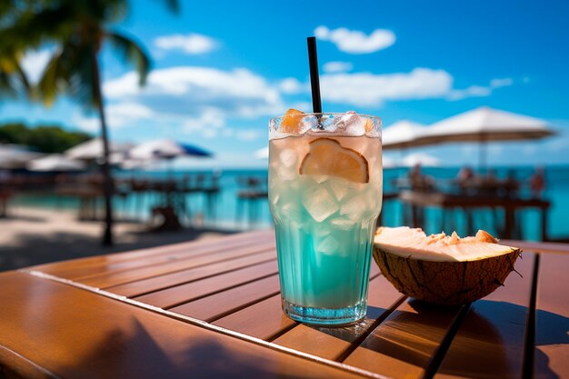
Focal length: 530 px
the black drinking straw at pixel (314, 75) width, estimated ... 6 millimeters
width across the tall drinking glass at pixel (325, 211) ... 78 millimeters
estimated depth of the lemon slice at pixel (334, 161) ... 382 millimeters
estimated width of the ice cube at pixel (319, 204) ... 25 millimeters
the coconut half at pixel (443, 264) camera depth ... 371 millimeters
